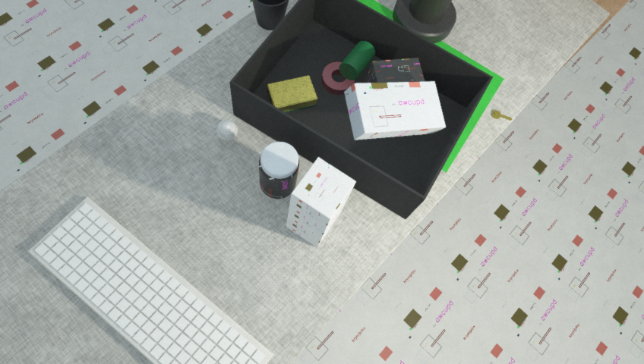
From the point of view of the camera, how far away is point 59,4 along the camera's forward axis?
82.59 inches

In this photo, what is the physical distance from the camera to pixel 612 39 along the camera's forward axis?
239.2 centimetres

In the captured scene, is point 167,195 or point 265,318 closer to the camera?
point 265,318

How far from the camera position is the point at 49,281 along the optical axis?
801 mm

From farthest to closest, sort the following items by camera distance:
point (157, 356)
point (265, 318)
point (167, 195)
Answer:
point (167, 195), point (265, 318), point (157, 356)

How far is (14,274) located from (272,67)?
60.5cm

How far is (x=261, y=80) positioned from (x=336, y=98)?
0.160m

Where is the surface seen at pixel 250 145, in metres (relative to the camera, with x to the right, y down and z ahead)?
(-0.140, -0.073, 0.934)

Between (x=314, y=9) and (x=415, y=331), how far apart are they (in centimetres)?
124.2

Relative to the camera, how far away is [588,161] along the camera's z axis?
2114 millimetres

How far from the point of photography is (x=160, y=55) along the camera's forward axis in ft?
6.763

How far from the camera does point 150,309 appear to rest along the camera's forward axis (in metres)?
0.788

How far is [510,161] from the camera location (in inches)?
81.47

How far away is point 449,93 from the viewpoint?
1010mm

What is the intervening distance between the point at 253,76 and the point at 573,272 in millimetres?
1628

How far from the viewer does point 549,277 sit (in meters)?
1.897

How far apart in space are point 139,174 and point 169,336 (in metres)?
0.305

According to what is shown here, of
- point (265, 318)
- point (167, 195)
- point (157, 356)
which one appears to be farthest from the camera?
point (167, 195)

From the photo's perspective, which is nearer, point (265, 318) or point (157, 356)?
point (157, 356)

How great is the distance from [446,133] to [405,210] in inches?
8.58

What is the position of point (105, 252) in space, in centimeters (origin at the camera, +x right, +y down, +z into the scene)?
(-37.2, 12.1, 81.2)

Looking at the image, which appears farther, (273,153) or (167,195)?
(167,195)

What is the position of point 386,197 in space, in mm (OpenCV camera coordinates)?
(120, 29, 877)
